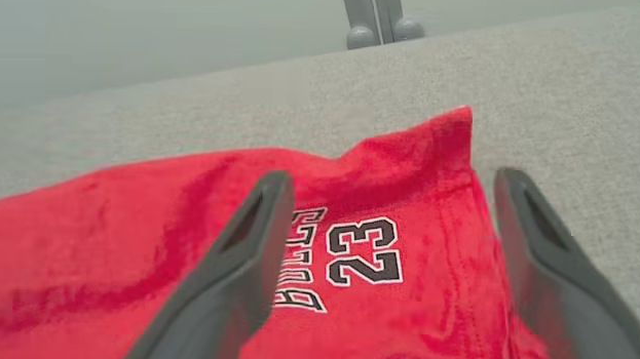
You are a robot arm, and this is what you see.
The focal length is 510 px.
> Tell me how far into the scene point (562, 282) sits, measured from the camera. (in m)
about 0.077 metres
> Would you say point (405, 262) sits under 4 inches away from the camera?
no
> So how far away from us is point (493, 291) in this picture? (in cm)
about 18.4 centimetres
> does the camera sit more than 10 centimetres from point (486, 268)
yes
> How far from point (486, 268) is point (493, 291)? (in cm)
about 1.1 centimetres
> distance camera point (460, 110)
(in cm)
about 22.0 centimetres
